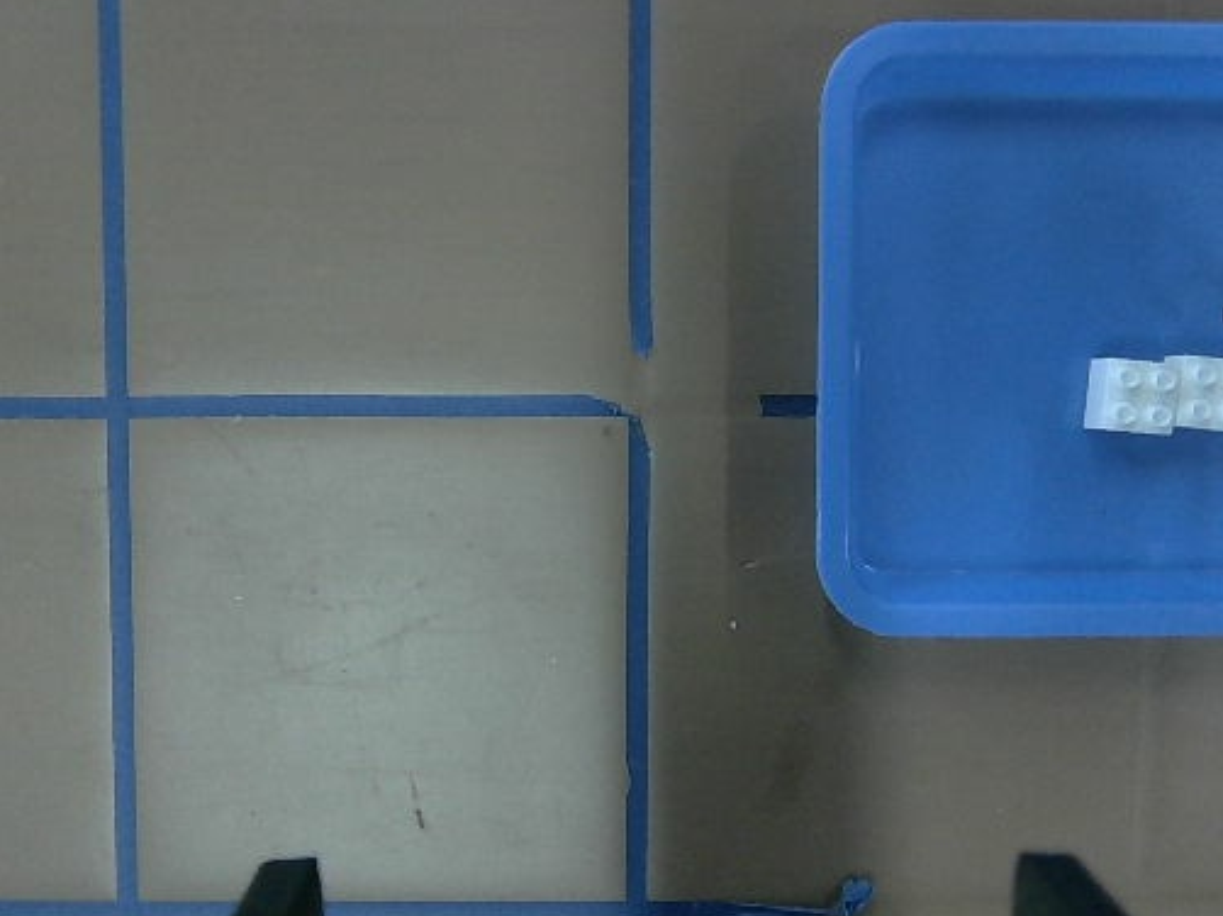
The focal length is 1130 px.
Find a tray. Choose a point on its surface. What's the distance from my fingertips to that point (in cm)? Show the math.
Where the fingertips would meet: at (673, 867), depth ≈ 16.0 cm
Tray: at (970, 213), depth ≈ 51.4 cm
Forward = object depth - fingertip depth = 51.4 - 16.0 = 35.4 cm
Right of the fingertips ≈ 16.2 cm
Down from the fingertips ≈ -17.1 cm
Distance = √(forward² + right² + down²) = √(35.4² + 16.2² + (-17.1)²) = 42.5 cm
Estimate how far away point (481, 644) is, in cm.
52.5
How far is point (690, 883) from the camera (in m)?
0.53
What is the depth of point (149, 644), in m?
0.52
